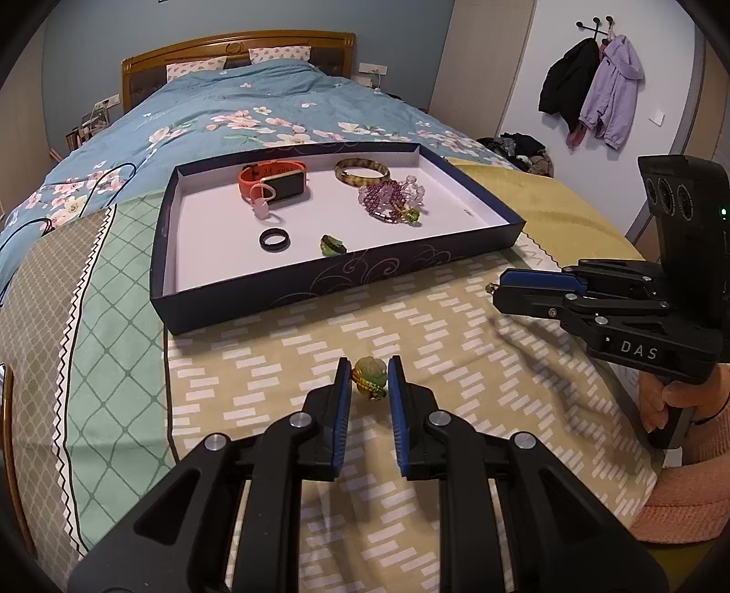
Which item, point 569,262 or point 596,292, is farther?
point 569,262

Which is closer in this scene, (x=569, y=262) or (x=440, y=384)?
(x=440, y=384)

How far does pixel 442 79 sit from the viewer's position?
6.507 feet

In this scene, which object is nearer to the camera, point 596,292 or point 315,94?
point 596,292

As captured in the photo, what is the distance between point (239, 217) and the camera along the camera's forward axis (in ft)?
0.710

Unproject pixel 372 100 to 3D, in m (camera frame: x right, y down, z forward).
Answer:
(0.019, -0.928, 1.118)

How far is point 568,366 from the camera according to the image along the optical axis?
0.547 feet

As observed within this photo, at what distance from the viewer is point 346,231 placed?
0.734 ft

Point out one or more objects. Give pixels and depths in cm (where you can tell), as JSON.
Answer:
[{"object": "brown bangle", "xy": [362, 171]}, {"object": "dark blue tray", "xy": [274, 295], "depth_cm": 15.5}, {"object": "black ring", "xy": [274, 239]}, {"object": "blue floral duvet", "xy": [256, 109], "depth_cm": 69.5}, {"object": "patterned cloth", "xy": [410, 347], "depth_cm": 16.1}, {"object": "orange watch", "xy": [273, 182], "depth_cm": 22.0}]

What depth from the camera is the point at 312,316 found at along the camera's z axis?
165 mm

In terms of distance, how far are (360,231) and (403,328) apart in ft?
0.314

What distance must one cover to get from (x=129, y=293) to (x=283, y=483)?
18.1 centimetres

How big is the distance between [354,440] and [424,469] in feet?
0.201

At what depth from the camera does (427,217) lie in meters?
0.260

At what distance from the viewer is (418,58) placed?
183.9 cm

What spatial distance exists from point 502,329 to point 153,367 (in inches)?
8.85

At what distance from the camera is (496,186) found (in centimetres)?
36.4

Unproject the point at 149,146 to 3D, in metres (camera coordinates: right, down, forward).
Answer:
(-0.605, -0.409, 0.519)
